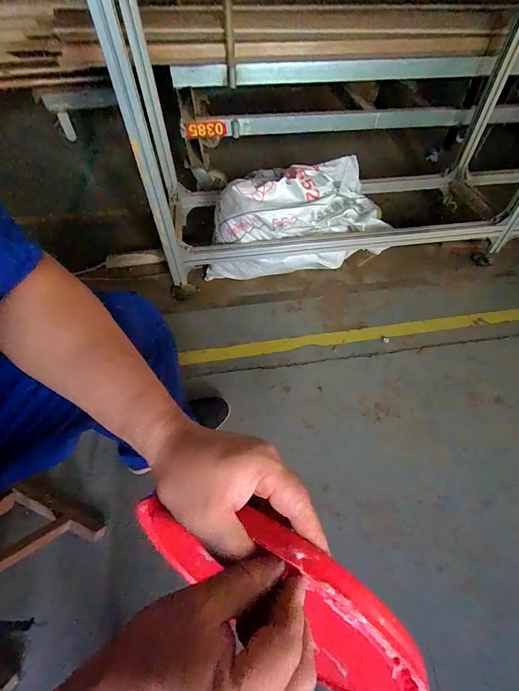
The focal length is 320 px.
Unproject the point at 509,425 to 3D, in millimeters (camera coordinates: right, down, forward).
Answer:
(608, 194, 748)

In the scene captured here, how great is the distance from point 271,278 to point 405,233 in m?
0.428

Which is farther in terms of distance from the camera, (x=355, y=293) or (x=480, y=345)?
(x=355, y=293)

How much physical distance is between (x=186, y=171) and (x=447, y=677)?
5.073 ft

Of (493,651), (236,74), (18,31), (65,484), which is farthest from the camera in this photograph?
(18,31)

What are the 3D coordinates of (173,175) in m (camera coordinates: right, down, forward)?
(-0.277, -0.554, 1.076)

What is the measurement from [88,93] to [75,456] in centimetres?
183.4

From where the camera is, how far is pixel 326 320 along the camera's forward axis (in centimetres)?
97.8

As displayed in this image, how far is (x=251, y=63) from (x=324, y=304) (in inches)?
28.03

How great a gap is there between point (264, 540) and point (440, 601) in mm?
580

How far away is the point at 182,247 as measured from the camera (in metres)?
0.925

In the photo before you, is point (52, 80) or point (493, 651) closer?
point (493, 651)

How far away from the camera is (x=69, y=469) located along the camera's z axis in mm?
742

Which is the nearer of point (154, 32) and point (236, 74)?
point (236, 74)

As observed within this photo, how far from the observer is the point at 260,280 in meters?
1.089

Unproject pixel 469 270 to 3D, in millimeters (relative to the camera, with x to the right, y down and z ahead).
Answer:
(708, -251, 1049)

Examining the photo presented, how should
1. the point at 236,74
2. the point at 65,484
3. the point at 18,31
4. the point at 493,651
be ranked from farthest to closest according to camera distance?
the point at 18,31, the point at 236,74, the point at 65,484, the point at 493,651

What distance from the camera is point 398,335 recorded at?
91.1cm

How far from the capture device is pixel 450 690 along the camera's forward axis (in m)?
0.488

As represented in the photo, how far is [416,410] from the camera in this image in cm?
78.0

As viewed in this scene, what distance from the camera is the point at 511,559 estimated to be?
1.924 feet

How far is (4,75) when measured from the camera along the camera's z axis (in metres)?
1.741

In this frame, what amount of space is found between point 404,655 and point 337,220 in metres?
0.929
